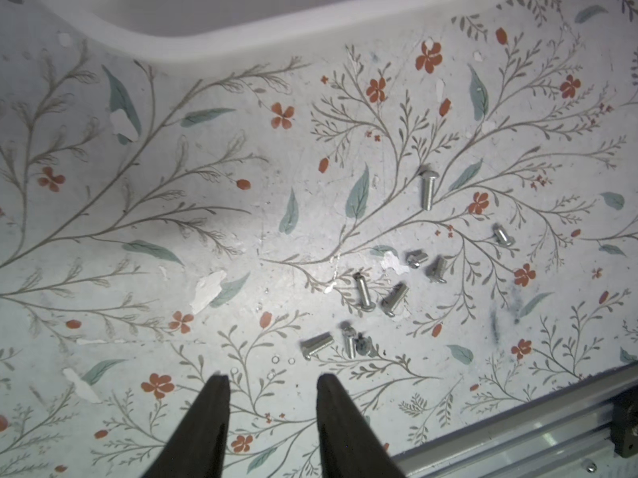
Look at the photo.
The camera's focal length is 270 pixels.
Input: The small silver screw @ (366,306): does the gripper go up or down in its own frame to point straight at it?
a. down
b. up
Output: a.
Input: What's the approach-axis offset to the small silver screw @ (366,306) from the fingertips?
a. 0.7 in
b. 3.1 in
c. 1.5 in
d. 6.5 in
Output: b.
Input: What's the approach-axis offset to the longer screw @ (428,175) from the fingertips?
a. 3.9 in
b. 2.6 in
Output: a.
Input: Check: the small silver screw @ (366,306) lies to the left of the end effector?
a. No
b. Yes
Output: a.
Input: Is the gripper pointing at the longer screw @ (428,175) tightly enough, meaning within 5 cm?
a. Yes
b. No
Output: b.
